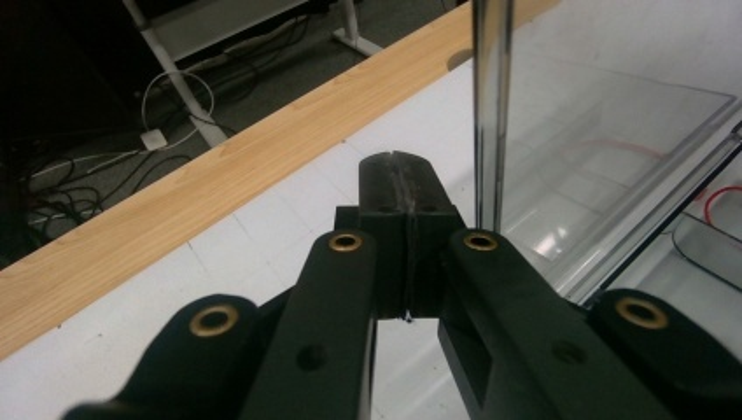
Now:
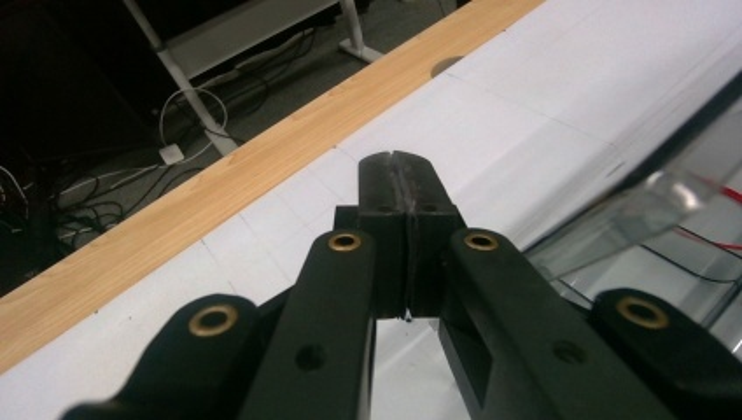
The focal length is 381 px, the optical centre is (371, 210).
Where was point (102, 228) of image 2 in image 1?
[77, 215]
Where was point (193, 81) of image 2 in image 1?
[179, 63]
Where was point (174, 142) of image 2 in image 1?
[156, 127]
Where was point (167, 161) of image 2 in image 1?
[148, 147]
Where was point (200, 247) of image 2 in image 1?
[186, 252]
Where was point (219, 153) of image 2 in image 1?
[205, 140]
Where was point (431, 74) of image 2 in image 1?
[447, 66]
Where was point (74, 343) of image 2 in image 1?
[30, 365]
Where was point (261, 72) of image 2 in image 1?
[251, 58]
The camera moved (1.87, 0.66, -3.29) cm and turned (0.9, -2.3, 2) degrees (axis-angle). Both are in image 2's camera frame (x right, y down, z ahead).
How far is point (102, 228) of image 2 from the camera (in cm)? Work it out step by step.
Match in image 1: (77, 215)
Lens distortion: small
With the camera's turn undone = (77, 215) rotated by (-0.9, 2.3, -2) degrees = (101, 230)
Disparity in y = 230 - 228 = 2 px, too small to triangulate
Depth ≈ 134.6 cm
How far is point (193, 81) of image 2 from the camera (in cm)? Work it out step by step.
Match in image 1: (179, 63)
Lens distortion: small
With the camera's turn undone = (179, 63) rotated by (-0.9, 2.3, -2) degrees = (194, 79)
Disparity in y = 79 - 81 = -2 px, too small to triangulate
Depth ≈ 173.8 cm
